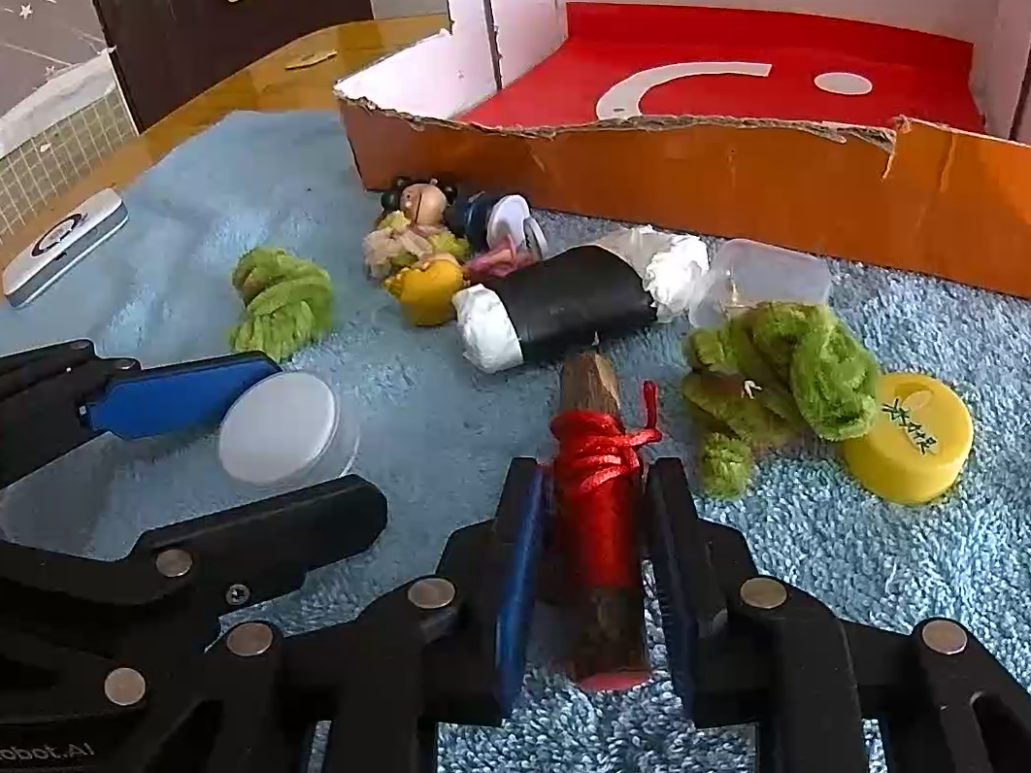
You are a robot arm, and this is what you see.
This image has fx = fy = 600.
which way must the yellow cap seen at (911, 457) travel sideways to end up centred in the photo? left
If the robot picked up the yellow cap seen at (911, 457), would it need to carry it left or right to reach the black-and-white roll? left
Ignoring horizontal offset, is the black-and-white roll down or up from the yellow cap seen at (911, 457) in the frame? up
